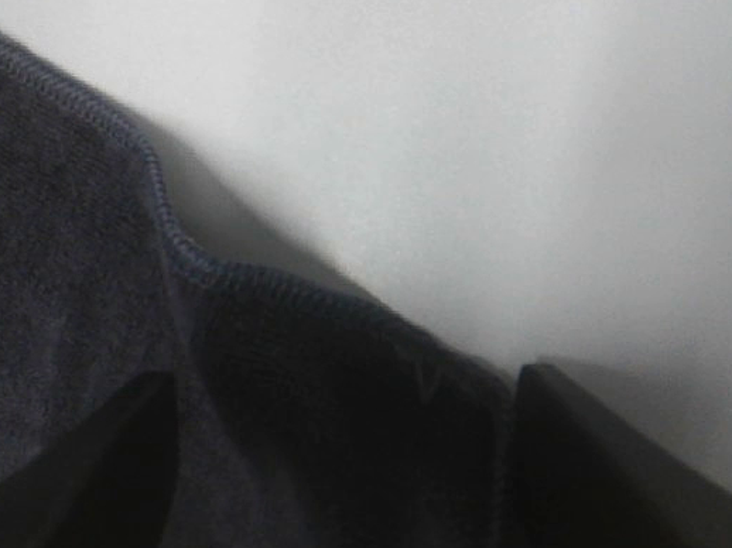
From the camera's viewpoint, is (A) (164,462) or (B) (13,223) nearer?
(A) (164,462)

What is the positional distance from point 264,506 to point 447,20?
0.095m

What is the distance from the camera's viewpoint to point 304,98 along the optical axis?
13.0cm

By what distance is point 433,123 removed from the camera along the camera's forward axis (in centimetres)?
12.4

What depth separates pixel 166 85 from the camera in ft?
0.450

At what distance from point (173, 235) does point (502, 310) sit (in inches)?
2.42

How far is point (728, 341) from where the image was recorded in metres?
0.117

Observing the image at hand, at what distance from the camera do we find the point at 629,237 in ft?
0.390

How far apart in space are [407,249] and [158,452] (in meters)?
0.054

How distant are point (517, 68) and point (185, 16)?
6.4 centimetres

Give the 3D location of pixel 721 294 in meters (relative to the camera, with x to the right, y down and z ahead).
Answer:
(0.057, 0.003, 0.116)

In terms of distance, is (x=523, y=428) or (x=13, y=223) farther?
(x=13, y=223)

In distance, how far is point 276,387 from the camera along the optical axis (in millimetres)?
129

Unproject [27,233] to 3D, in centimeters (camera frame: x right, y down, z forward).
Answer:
(-7.1, -0.8, 14.7)

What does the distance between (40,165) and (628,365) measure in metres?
0.119

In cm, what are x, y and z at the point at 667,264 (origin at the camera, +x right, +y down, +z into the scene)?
(4.9, -0.2, 11.8)

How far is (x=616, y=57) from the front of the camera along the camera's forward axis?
4.54 inches

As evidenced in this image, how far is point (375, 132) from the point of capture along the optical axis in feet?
0.418

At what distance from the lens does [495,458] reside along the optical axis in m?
0.124

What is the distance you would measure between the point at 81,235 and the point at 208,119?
0.036 m
